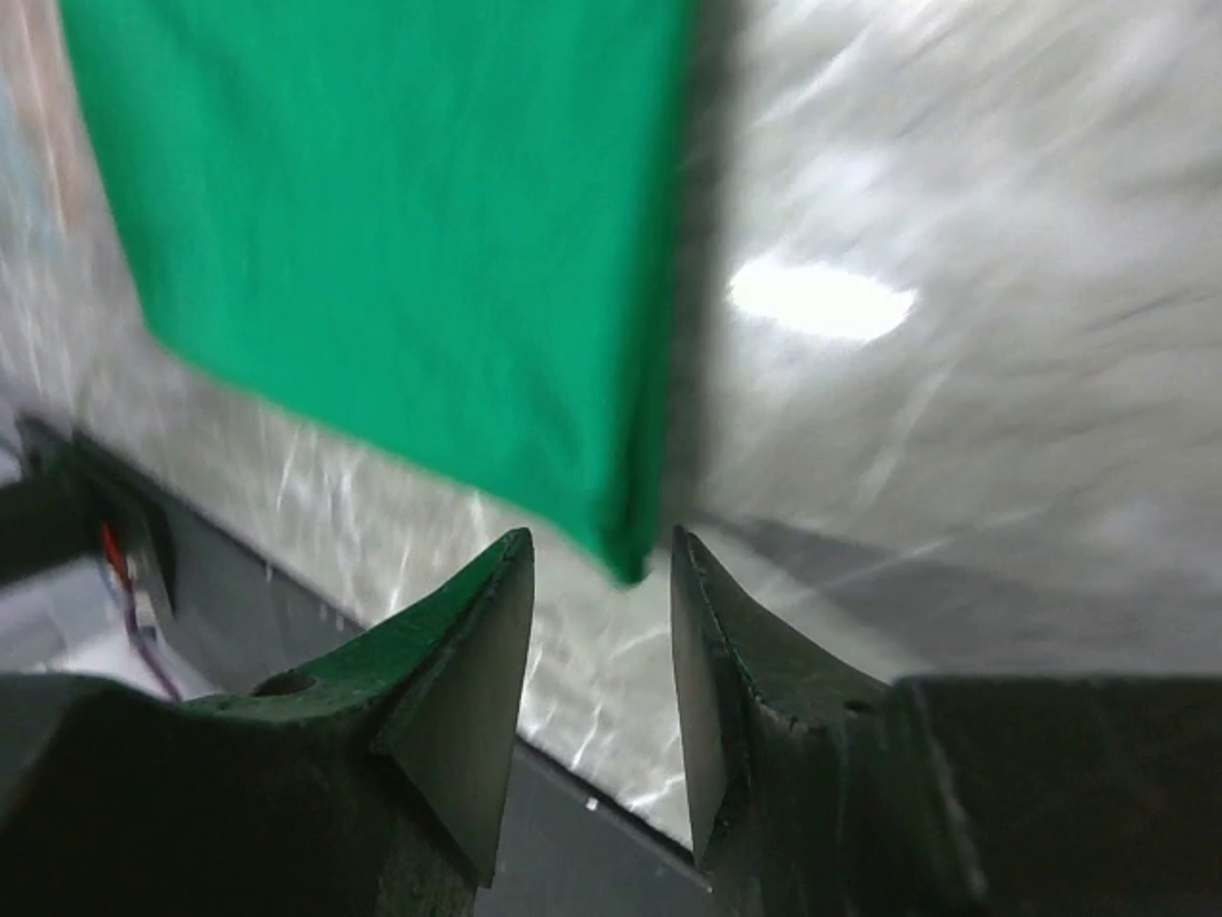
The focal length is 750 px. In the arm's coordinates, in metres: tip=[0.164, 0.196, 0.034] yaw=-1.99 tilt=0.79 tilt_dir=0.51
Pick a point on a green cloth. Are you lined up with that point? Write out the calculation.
Green cloth: pixel (392, 211)
Where the gripper would land if lowered straight down: (615, 537)
Offset right in the image ≈ -0.065 m
Offset up in the image ≈ 0.059 m
Image right, in the arm's axes = (cos(yaw), sin(yaw)) = (cos(-1.99), sin(-1.99)) = (-0.407, -0.913)
Image up, in the arm's axes = (-sin(yaw), cos(yaw)) = (0.913, -0.407)
Move = offset right × image right + offset up × image up = -0.065 × (-0.407, -0.913) + 0.059 × (0.913, -0.407) = (0.080, 0.035) m
New position = tip + move = (0.164, 0.196) + (0.080, 0.035) = (0.244, 0.231) m
Length of the move = √(0.080² + 0.035²) = 0.087 m
Lined up (within 0.02 m)? 0.087 ≥ 0.02, so no
